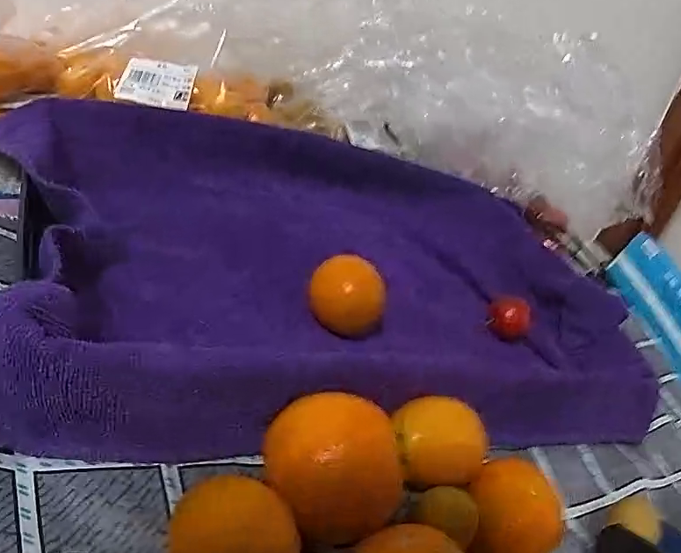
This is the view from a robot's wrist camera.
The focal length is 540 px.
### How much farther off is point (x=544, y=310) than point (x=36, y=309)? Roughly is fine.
23 cm.

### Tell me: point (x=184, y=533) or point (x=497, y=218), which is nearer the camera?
Point (x=184, y=533).

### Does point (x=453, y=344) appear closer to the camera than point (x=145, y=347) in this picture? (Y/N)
N.

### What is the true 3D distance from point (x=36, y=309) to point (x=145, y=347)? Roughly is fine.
3 cm.

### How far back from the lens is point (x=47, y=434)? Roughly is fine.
12 cm.

